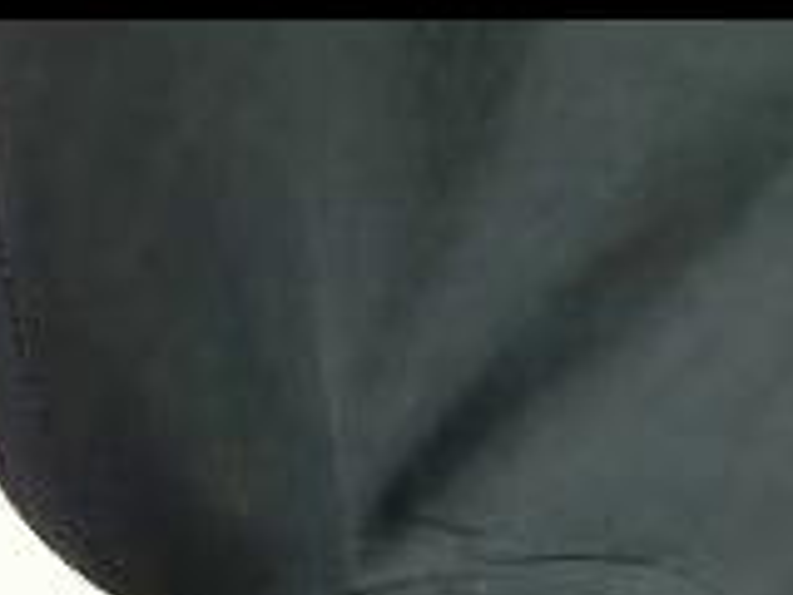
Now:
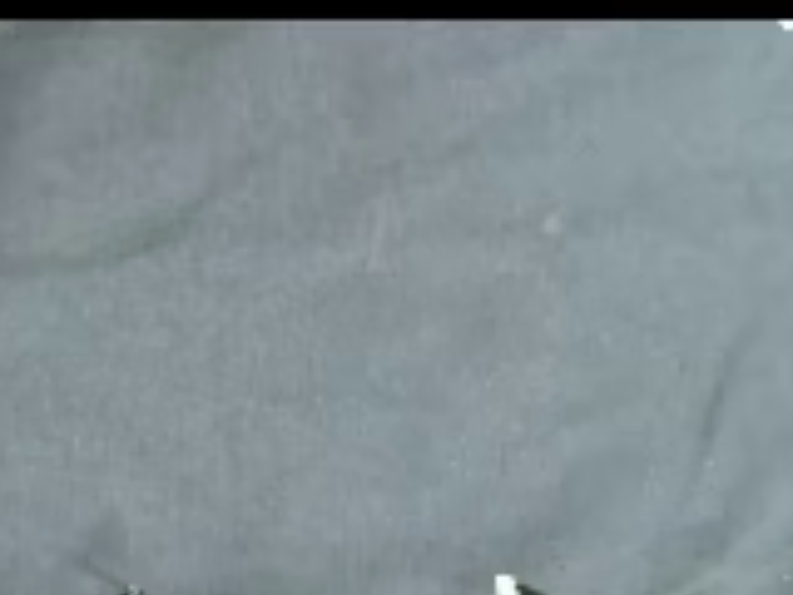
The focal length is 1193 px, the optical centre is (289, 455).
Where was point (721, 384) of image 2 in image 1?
out of view
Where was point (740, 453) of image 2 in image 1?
out of view
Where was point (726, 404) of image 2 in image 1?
out of view
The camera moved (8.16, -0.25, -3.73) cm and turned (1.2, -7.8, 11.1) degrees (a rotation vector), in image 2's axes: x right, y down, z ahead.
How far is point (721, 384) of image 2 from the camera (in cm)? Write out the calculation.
Same point in image 1: out of view, so can't triangulate
Depth: about 29.5 cm
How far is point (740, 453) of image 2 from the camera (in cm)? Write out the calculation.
Same point in image 1: out of view, so can't triangulate
Depth: about 30.4 cm
